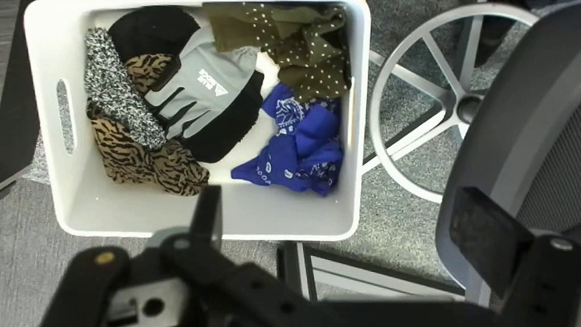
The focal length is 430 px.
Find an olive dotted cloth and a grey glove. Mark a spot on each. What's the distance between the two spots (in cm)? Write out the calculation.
Olive dotted cloth: pixel (295, 32), depth ≈ 56.1 cm
Grey glove: pixel (201, 88), depth ≈ 59.5 cm
Gap in the image plane ≈ 14.4 cm
Depth gap = 59.5 − 56.1 = 3.4 cm
Total distance = √(gap in the image plane² + depth gap²) = √(14.4² + 3.4²) = 14.8 cm
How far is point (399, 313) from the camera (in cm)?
9.1
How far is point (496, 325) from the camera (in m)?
0.078
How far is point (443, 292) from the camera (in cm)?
146.7
